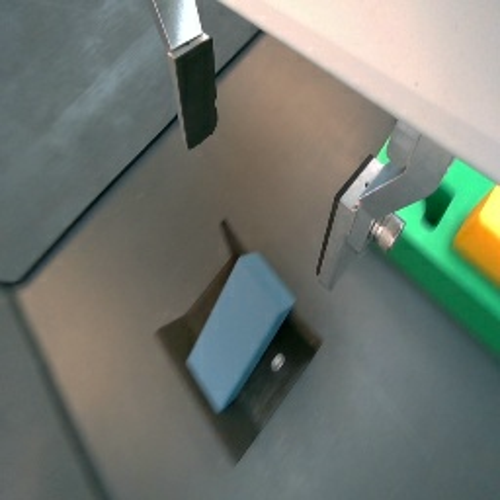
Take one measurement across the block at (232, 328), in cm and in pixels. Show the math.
Physical size ≈ 5.4 cm
Edge pixels: (210, 315), (264, 349)
Apparent size = sqrt((264 - 210)^2 + (349 - 315)^2) = 64 px
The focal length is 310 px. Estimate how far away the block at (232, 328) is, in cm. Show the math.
Depth = focal length * physical size / apparent size = 310 * 5.4 / 64 = 26.2 cm
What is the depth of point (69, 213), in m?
0.38
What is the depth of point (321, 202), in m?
0.36
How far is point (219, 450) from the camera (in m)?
0.30
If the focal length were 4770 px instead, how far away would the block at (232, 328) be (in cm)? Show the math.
Depth = focal length * physical size / apparent size = 4770 * 5.4 / 64 = 402.5 cm
